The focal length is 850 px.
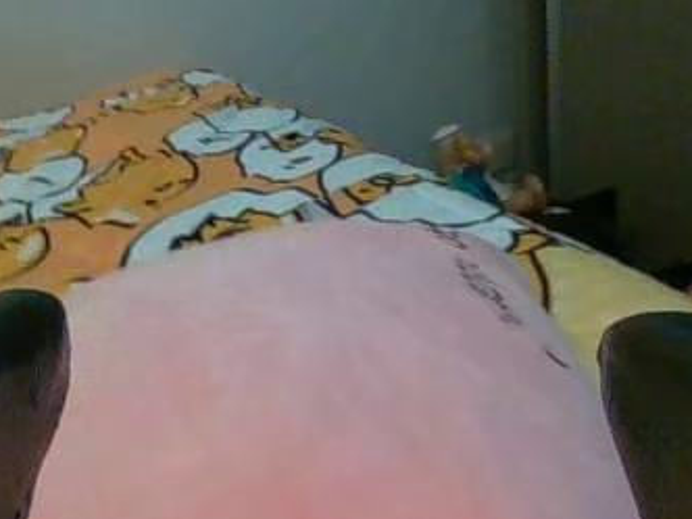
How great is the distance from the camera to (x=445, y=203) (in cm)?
69.9

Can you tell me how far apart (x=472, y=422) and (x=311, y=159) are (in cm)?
59.1

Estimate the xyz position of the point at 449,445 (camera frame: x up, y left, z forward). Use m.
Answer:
(-0.051, -0.028, 0.237)

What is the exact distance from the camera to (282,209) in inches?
28.28

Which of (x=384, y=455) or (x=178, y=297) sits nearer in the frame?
(x=384, y=455)

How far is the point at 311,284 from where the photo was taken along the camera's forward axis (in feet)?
1.065

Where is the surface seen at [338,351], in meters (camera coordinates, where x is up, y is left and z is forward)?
(-0.030, 0.003, 0.276)

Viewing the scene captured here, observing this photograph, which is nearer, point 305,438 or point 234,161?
point 305,438

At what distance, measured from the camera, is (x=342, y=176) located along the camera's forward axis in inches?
30.48

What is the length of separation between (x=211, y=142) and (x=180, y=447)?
680 mm

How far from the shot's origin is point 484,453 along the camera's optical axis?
9.31 inches

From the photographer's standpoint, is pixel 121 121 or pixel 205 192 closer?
pixel 205 192

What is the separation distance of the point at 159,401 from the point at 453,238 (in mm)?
175

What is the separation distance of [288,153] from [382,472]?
63.9 cm

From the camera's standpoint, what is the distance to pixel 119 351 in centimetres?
30.4

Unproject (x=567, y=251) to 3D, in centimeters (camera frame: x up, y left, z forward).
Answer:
(0.6, -15.3, 60.5)

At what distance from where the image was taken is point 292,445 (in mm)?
238

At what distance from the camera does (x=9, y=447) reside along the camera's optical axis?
8.2 cm

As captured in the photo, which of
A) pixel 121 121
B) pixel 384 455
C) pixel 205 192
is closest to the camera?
pixel 384 455

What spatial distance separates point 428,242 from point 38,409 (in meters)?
0.295

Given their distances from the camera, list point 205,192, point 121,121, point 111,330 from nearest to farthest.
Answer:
point 111,330 < point 205,192 < point 121,121

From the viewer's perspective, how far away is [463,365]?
0.274 m

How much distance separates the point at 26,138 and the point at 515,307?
0.848m
